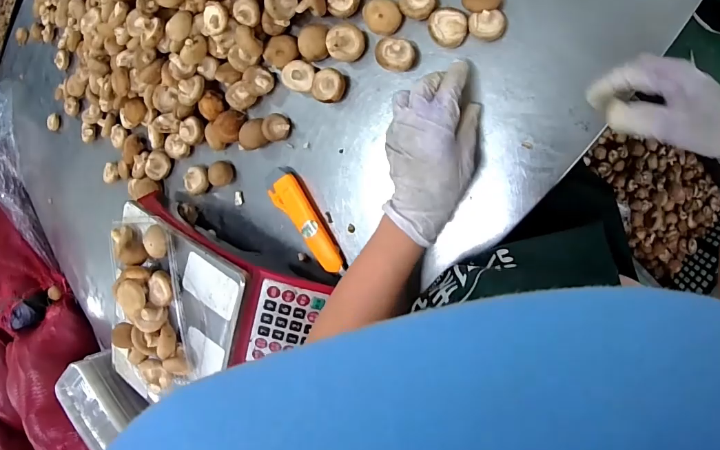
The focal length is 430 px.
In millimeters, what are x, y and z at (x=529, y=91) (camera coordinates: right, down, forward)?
(174, -131, 391)

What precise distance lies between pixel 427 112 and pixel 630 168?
84.9 cm

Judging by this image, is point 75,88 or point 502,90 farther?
point 75,88

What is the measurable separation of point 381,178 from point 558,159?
0.196 metres

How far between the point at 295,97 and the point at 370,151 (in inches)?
4.63

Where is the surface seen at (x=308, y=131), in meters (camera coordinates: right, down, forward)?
(-0.062, -0.111, 0.496)

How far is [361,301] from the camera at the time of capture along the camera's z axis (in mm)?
398

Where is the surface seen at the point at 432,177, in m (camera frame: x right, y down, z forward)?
(0.063, -0.041, 0.365)

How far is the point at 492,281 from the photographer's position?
1.136ft

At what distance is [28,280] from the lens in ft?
2.578

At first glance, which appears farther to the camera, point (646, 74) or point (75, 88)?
point (75, 88)

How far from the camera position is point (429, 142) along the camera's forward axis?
0.363 m

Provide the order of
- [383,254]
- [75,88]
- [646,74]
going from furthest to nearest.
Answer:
[75,88], [383,254], [646,74]

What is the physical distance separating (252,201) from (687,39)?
118.0cm

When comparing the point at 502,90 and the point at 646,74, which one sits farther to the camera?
the point at 502,90

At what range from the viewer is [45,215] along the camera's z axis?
78.7cm

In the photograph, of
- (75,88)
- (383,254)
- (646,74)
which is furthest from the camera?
(75,88)

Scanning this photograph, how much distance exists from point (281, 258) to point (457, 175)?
10.32 inches

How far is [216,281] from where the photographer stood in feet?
1.459

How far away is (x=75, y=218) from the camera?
0.722 meters

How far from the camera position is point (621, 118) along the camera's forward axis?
28.5cm

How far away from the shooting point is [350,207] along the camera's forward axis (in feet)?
1.621

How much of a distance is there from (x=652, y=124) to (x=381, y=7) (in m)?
0.298
